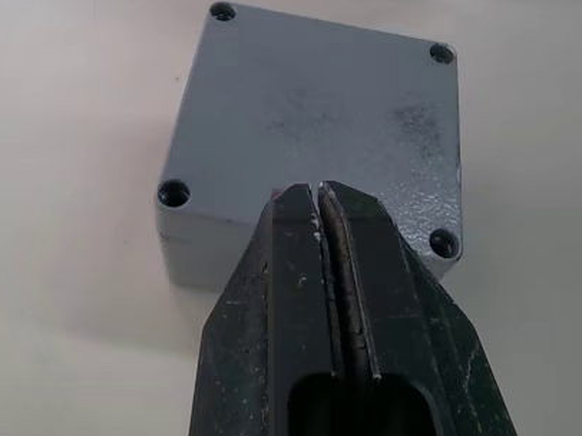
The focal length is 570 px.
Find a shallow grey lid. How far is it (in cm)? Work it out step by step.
Pixel: (327, 118)
Opposite edges: (169, 146), (459, 146)
Span in the image = 459 - 169 = 290 px
True span ~ 7.2 cm
Depth = focal length * true span / span in the image = 570 * 7.2 / 290 = 14.2 cm
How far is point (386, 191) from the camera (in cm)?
13.2
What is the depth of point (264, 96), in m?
0.143
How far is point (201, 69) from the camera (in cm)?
14.5
